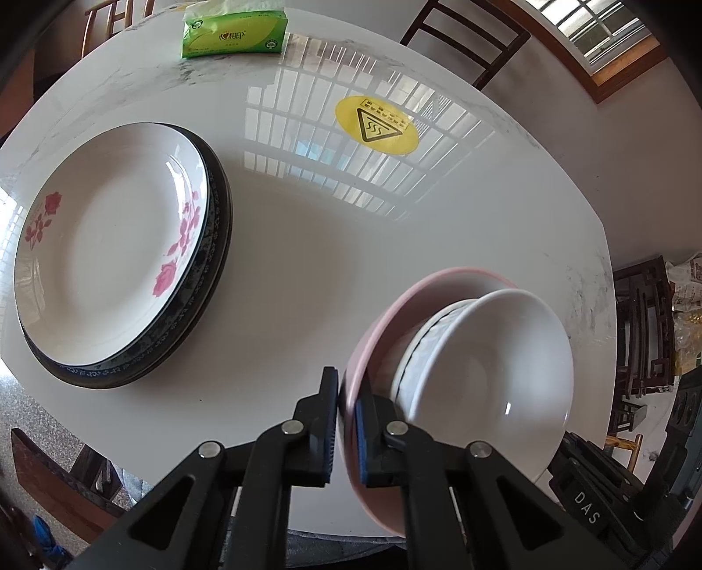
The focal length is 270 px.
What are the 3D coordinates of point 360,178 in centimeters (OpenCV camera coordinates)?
(1.3, -11.1, 22.0)

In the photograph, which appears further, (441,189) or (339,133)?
(441,189)

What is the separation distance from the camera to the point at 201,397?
14.9cm

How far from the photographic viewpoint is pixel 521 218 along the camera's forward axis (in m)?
0.30

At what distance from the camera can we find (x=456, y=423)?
0.15 metres

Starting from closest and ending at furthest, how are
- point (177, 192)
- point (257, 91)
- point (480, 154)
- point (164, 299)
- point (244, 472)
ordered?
1. point (244, 472)
2. point (164, 299)
3. point (177, 192)
4. point (257, 91)
5. point (480, 154)

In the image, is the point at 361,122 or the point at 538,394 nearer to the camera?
the point at 538,394

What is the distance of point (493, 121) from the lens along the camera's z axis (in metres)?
0.35

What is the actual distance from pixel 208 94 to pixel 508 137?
47.8 cm

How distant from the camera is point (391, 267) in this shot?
0.690 ft

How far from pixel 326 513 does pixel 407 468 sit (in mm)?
152

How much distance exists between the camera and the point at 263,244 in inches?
7.14

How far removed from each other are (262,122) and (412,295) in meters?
0.21

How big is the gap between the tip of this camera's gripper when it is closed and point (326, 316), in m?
0.06

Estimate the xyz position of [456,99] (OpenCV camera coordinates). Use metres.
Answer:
(0.185, -0.340, 0.326)

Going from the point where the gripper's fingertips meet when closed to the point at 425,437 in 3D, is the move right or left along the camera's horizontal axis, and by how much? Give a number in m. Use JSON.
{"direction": "right", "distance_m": 0.024}

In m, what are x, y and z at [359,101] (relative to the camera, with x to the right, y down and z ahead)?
(0.016, -0.232, 0.246)

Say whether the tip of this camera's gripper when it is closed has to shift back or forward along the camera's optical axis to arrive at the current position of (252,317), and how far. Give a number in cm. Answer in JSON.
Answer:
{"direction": "forward", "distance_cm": 4.0}

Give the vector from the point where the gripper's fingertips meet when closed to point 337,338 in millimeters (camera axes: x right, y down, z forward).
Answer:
(-6, -10, 55)

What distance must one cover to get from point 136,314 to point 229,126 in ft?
0.59

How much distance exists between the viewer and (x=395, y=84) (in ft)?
0.92

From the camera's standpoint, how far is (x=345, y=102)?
23.9 cm

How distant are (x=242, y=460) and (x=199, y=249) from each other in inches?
4.38

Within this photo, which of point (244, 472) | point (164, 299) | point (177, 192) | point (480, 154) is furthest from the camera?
point (480, 154)

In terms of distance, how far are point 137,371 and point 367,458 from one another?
132 mm

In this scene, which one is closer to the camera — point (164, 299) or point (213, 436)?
point (164, 299)

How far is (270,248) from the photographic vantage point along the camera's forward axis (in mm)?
183
